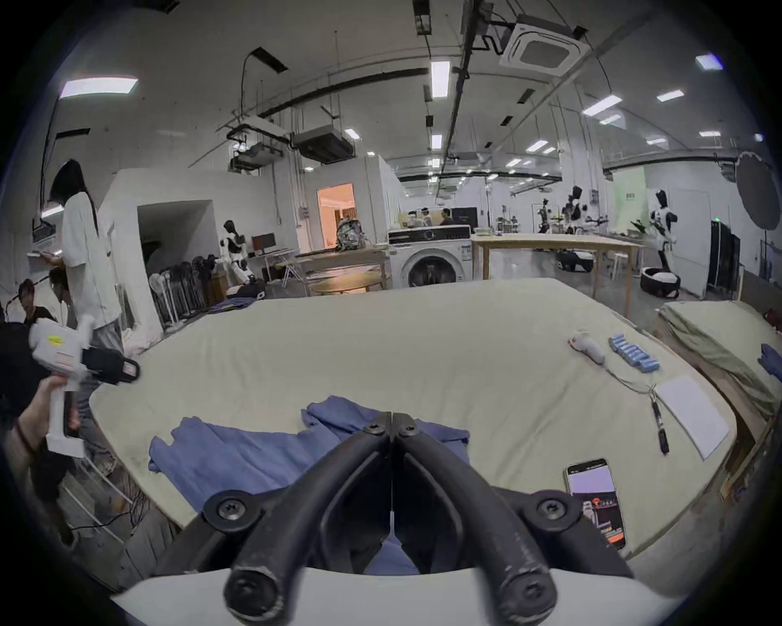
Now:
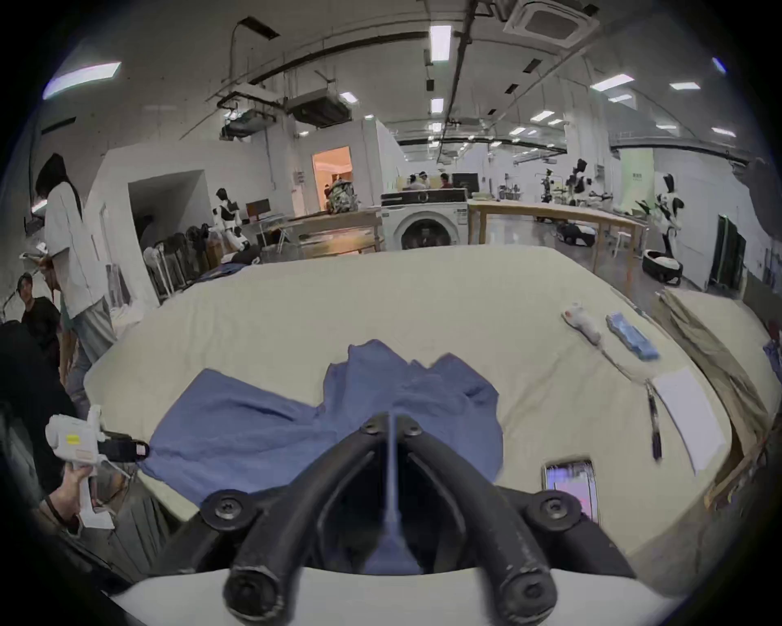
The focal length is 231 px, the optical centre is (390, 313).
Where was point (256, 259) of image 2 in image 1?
[261, 294]
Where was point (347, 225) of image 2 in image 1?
[354, 262]
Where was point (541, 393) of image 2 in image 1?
[553, 413]
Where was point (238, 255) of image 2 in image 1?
[243, 288]
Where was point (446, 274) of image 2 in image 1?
[456, 310]
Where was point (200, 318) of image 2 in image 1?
[215, 349]
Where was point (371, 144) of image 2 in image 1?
[373, 181]
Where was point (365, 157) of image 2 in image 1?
[368, 193]
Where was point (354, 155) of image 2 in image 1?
[357, 192]
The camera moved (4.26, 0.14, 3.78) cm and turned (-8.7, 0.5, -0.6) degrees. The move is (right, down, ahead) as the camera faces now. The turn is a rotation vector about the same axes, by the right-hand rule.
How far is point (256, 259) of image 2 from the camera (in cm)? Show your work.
In image 1: (261, 294)
Lens distortion: too large to triangulate
Estimated depth ≈ 368.2 cm
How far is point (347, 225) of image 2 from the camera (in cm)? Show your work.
In image 1: (354, 262)
Lens distortion: small
Without the rotation = (354, 262) rotated by (8.7, -0.5, 0.6) degrees = (351, 223)
Parallax in x = 351 - 347 = 4 px, too small to triangulate
Estimated depth ≈ 169.6 cm
